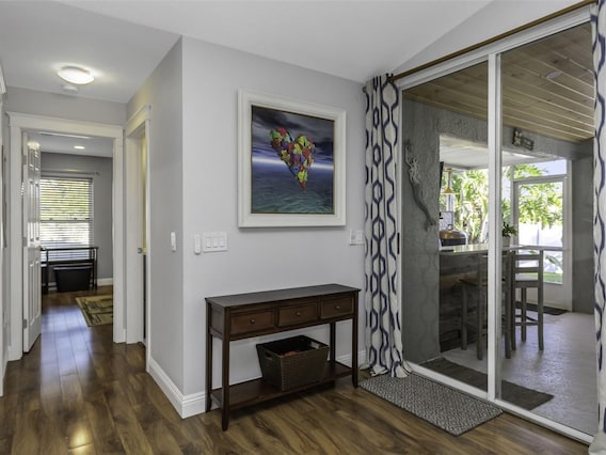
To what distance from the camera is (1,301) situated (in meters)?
3.12

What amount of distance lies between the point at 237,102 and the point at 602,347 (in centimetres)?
256

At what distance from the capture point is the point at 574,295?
2.36 meters

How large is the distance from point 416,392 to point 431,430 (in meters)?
0.51

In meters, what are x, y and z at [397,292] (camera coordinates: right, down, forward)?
(0.76, 0.52, 3.38)

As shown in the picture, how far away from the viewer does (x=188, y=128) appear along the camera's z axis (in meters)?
2.72

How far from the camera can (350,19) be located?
2784mm

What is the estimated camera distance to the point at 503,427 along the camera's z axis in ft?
8.14

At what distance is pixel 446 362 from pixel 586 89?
6.61 ft

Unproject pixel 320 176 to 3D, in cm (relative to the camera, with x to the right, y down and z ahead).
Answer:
(14, -40, 328)

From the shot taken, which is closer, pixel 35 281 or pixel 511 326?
pixel 511 326

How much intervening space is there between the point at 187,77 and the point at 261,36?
572 millimetres

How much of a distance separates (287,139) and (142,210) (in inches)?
77.0

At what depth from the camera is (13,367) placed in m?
3.62

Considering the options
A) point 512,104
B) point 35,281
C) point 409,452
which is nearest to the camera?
point 409,452

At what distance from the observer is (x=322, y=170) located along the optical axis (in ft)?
10.8

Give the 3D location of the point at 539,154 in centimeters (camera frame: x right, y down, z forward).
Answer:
(145, -45, 254)

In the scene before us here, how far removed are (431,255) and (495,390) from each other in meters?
1.03

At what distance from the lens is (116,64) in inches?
128

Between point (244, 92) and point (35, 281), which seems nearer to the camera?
point (244, 92)

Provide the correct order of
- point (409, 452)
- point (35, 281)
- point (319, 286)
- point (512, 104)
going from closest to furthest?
point (409, 452), point (512, 104), point (319, 286), point (35, 281)

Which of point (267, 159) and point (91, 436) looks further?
point (267, 159)

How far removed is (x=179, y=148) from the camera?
2768 mm
